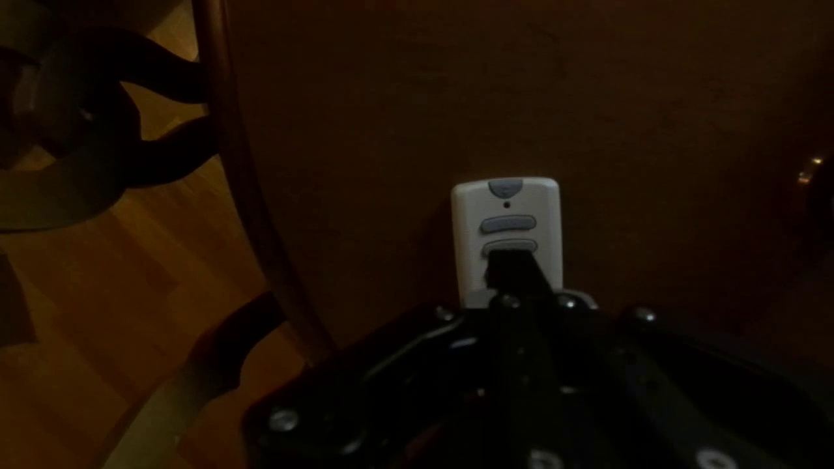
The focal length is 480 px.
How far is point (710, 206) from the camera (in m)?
0.240
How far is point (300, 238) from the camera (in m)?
0.247
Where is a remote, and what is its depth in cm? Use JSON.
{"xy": [509, 236], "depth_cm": 22.2}
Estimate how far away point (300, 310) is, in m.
0.257
